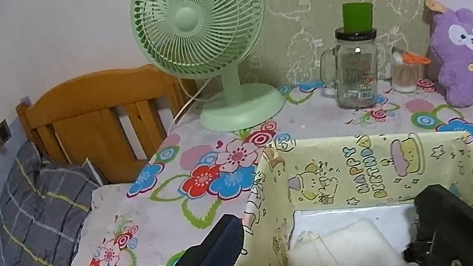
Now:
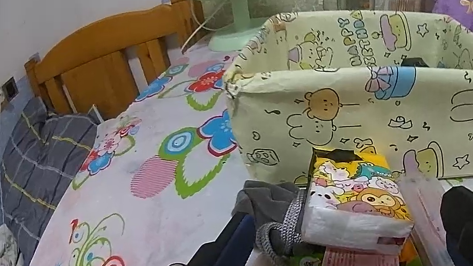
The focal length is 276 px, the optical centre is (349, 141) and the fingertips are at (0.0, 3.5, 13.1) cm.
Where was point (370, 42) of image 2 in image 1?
[379, 169]
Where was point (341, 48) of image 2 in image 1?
[347, 178]
